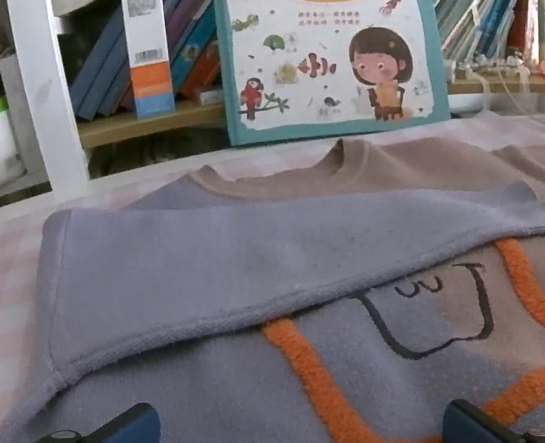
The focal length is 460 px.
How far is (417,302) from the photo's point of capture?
0.640 ft

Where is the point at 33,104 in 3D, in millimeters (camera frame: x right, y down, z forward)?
(-234, -122, 402)

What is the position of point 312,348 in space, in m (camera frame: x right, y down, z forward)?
(0.016, 0.050, 0.179)

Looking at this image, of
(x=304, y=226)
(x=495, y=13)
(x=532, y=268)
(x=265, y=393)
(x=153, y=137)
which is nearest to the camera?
(x=265, y=393)

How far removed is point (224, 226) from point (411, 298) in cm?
13.1

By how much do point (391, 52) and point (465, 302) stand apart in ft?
1.187

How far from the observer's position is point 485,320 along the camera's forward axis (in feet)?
0.605

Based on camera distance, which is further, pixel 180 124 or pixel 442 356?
pixel 180 124

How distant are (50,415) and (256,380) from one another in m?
0.088

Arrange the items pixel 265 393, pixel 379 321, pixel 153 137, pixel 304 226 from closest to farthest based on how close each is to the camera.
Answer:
1. pixel 265 393
2. pixel 379 321
3. pixel 304 226
4. pixel 153 137

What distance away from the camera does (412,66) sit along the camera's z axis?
1.573 feet

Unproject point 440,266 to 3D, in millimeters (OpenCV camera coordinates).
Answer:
(81, 21, 213)

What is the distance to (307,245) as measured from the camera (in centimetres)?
25.3

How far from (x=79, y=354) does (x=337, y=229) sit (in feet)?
0.505

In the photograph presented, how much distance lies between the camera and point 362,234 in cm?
24.9

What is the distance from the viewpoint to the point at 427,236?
229 mm

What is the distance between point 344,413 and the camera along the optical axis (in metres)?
0.153

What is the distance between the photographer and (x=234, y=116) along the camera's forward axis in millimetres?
460

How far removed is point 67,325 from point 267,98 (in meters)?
0.324

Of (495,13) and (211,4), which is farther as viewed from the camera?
(495,13)

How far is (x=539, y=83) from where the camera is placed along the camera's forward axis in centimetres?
55.9

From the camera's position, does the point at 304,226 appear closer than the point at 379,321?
No

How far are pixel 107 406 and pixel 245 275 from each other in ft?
0.312
